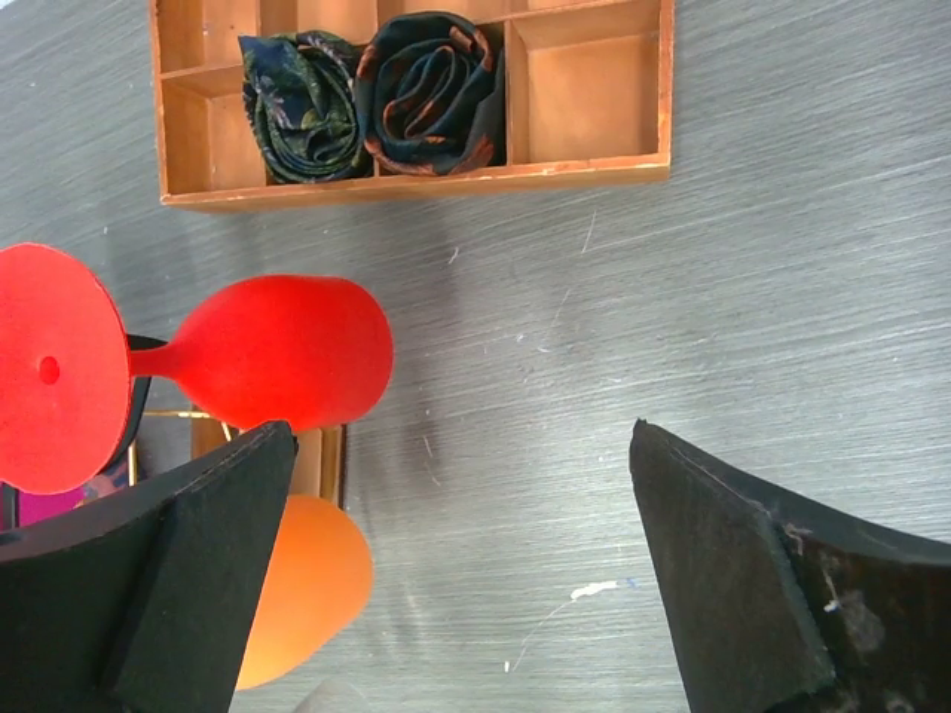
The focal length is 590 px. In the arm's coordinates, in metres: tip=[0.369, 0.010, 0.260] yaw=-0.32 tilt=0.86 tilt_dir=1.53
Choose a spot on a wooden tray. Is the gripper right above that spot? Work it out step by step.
Wooden tray: pixel (589, 63)
Spot straight below the gripper: (579, 369)
Error right in the image: about 0.008 m
Error up in the image: about 0.190 m
Image right, in the arm's axes = (cos(yaw), sin(yaw)) = (cos(-0.32), sin(-0.32)) = (0.949, -0.315)
Image up, in the arm's axes = (-sin(yaw), cos(yaw)) = (0.315, 0.949)
Move = error right * image right + error up * image up = 0.008 * (0.949, -0.315) + 0.190 * (0.315, 0.949) = (0.067, 0.178) m
Goal = tip + move = (0.369, 0.010) + (0.067, 0.178) = (0.436, 0.188) m
Length of the move = sqrt(0.067^2 + 0.178^2) = 0.190 m
Lined up (within 0.02 m)? 0.190 >= 0.02, so no
